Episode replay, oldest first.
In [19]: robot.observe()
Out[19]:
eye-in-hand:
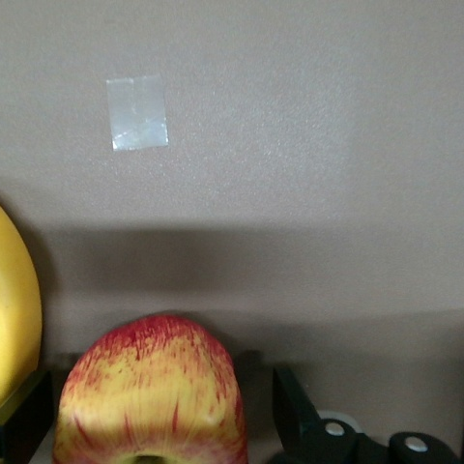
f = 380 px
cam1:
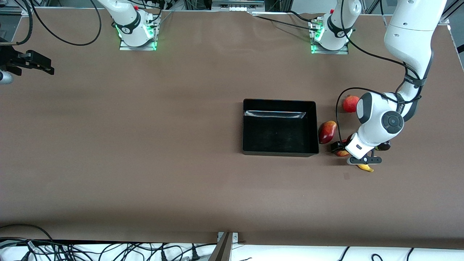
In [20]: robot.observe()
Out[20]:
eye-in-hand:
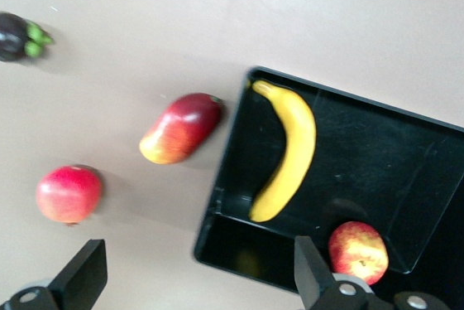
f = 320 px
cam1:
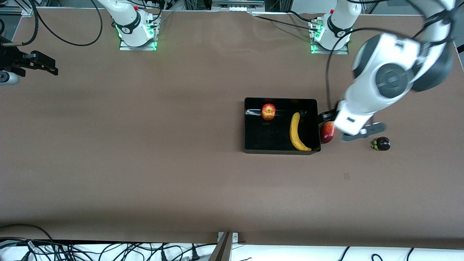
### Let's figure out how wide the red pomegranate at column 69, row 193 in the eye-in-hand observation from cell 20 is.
8.2 cm.

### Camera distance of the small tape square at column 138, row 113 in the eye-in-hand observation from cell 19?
15.7 cm.

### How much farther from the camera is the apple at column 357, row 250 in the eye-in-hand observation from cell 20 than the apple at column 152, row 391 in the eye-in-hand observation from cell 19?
27.8 cm.

